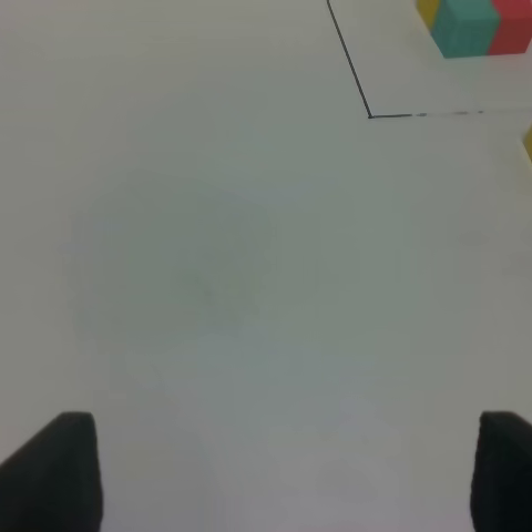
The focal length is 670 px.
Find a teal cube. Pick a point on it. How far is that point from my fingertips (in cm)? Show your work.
Where the fingertips would meet: pixel (292, 434), depth ≈ 12.4 cm
Teal cube: pixel (466, 24), depth ≈ 56.2 cm
Forward = object depth − fingertip depth = 56.2 − 12.4 = 43.8 cm
Right of the fingertips ≈ 15.6 cm
Down from the fingertips ≈ -23.4 cm
Distance = √(forward² + right² + down²) = √(43.8² + 15.6² + (-23.4)²) = 52.1 cm
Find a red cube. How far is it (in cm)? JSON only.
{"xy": [520, 17], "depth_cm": 56.2}
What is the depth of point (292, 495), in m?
0.34
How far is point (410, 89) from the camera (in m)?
0.56
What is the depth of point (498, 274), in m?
0.45
